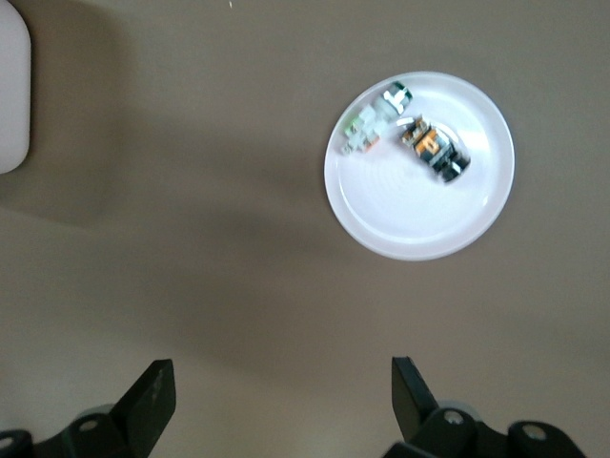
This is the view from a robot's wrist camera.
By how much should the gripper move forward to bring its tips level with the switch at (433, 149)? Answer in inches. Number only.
7.6
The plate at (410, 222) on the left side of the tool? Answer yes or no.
no
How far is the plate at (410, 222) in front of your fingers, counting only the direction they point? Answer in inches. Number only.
9.3
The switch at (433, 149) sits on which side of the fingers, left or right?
right
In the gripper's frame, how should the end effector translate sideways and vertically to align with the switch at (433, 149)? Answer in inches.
5.1 right and 4.5 up
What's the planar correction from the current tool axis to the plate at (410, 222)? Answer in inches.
4.8 right and 1.6 up
